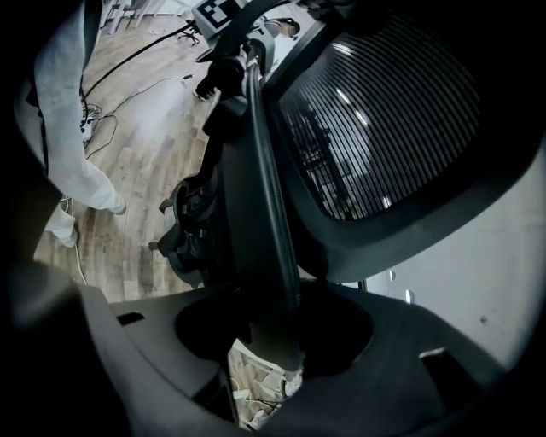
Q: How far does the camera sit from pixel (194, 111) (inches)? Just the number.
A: 43.9
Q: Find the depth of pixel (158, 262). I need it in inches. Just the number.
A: 25.7
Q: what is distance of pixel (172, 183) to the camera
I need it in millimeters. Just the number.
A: 855
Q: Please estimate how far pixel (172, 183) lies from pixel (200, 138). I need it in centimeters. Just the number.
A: 63.7
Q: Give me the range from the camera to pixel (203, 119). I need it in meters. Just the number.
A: 1.218
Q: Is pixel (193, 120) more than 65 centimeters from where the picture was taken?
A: yep
